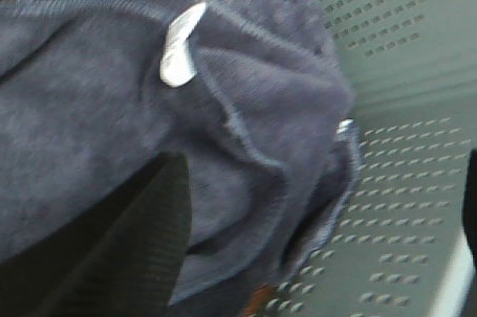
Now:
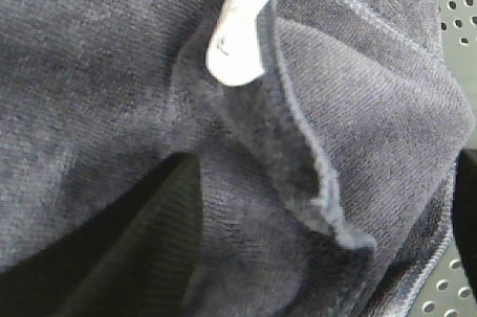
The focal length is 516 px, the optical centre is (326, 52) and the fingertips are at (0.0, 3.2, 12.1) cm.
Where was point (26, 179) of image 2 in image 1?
[64, 168]
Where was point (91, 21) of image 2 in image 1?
[89, 68]
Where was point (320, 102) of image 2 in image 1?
[241, 95]
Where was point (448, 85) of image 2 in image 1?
[329, 74]
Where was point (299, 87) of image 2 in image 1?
[226, 88]
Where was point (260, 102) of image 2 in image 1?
[194, 90]
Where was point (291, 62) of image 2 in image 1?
[219, 74]
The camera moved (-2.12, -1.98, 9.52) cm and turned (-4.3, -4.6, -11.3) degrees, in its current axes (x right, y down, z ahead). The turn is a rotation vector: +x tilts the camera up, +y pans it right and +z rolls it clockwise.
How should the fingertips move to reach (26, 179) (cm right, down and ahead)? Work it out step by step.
In image 1: (64, 168)
Lens distortion: small
Without the rotation = (64, 168) rotated by (4.3, 4.6, 11.3) degrees = (103, 78)
Shift in y = 78 − 179 = -101 px
Pixels from centre = 78 − 52 = 26 px
Depth = (focal length × move down − pixels from centre × move ahead) ÷ shift = (516 × (-1.98) − 26 × 9.52) ÷ (-101) = (-1021.68 − 247.52) ÷ (-101) = -1269.2 ÷ (-101) = 12.6 cm
Right of the camera = (x − centre x) × depth ÷ focal length = (26 − 326) × 12.6 ÷ 516 = -7.3 cm
Down from the camera = (y − centre y) × depth ÷ focal length = (179 − 52) × 12.6 ÷ 516 = 3.1 cm
Offset = (right, down, depth) − fingertips = (-7.3, 3.1, 12.6) − (0.0, 3.2, 12.1) = (-7.3, -0.1, 0.5) cm
Between the fingers? no
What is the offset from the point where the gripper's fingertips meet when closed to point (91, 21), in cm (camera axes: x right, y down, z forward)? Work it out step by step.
In image 1: (89, 68)
Lens distortion: small
Without the rotation = (89, 68) rotated by (4.3, 4.6, 11.3) degrees = (142, -12)
Shift in x = 142 − 91 = 51 px
Pixels from centre = 142 − 326 = -184 px
Depth = (focal length × move right − pixels from centre × move ahead) ÷ shift = (516 × (-2.12) − (-184) × 9.52) ÷ 51 = (-1093.92 − (-1751.68)) ÷ 51 = 657.76 ÷ 51 = 12.9 cm
Right of the camera = (x − centre x) × depth ÷ focal length = (91 − 326) × 12.9 ÷ 516 = -5.9 cm
Down from the camera = (y − centre y) × depth ÷ focal length = (21 − 52) × 12.9 ÷ 516 = -0.8 cm
Offset = (right, down, depth) − fingertips = (-5.9, -0.8, 12.9) − (0.0, 3.2, 12.1) = (-5.9, -4.0, 0.8) cm
Between the fingers? no
